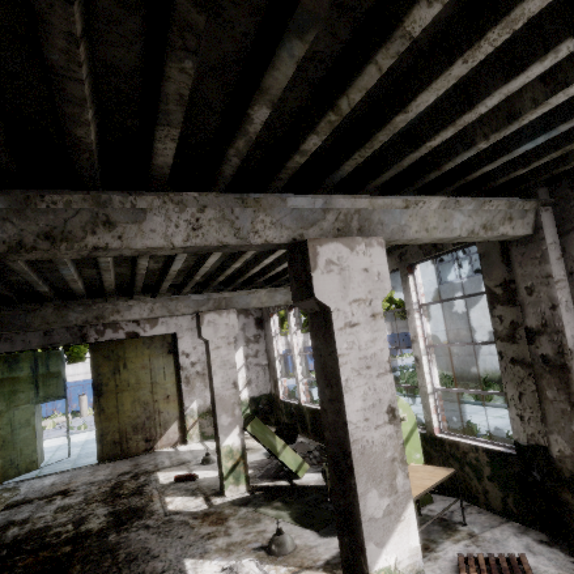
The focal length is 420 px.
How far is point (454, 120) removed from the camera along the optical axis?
10.1ft

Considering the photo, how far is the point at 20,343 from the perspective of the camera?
13.5 meters

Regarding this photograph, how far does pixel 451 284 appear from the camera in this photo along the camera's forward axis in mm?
20292

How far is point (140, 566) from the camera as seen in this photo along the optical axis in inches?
254

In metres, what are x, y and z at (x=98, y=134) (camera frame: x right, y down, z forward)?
(-1.28, -1.05, 2.93)

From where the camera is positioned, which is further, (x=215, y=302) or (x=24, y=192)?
(x=215, y=302)

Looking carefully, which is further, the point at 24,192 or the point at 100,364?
the point at 100,364

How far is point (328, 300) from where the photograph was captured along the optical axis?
3.76 metres

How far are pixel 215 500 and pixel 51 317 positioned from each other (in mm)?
4948

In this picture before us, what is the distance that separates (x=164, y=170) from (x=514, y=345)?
201 inches

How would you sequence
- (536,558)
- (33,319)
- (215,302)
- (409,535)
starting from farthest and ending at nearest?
(215,302), (33,319), (536,558), (409,535)

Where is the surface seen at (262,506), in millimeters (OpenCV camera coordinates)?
(-455, 4194, 8036)

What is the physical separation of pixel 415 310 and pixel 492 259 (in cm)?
204

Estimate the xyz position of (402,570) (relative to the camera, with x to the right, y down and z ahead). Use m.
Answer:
(1.00, 2.45, 3.57)

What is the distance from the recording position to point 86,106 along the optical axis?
7.93 ft

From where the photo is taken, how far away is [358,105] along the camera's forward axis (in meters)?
3.02

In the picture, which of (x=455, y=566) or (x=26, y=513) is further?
(x=26, y=513)

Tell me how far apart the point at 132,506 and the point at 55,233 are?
8.09 m

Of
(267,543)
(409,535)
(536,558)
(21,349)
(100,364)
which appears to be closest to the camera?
(409,535)

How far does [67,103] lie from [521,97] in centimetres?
309

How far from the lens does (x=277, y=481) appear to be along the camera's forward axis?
9351 mm

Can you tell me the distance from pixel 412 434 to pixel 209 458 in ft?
21.8

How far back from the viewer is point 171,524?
25.8ft
